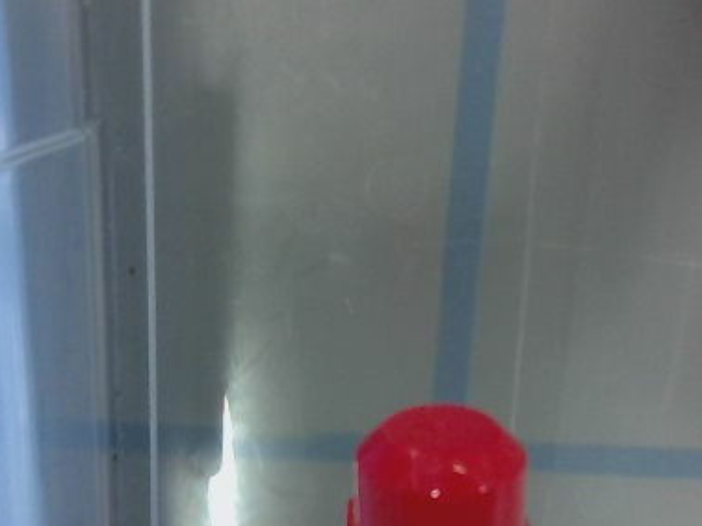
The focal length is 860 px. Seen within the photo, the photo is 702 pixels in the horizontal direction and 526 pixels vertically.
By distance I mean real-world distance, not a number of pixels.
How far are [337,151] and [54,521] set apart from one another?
0.13 m

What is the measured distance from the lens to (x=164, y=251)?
9.32 inches

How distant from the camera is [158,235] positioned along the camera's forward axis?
0.772 feet

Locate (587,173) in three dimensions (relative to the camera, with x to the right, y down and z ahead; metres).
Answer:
(0.062, -0.023, 0.228)

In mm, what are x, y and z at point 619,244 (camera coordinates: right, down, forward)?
(73, -5, 233)

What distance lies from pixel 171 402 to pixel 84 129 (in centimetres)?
7.9

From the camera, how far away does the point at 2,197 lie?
202 mm

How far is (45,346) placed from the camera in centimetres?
21.9

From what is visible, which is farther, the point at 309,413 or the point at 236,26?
the point at 309,413

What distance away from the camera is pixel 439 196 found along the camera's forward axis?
23.1cm

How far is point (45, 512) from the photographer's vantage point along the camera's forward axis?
0.23 metres

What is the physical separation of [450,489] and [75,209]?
0.14 metres

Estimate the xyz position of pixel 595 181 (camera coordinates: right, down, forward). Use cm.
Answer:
(6.5, -2.2, 22.9)

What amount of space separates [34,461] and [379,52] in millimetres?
136

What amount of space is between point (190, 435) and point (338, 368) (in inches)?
1.91

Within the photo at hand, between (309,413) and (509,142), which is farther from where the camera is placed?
(309,413)

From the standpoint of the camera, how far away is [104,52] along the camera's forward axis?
0.22m

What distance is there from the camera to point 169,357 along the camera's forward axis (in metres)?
0.24

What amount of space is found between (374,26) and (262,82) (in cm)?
3.1

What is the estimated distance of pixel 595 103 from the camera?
0.22 m
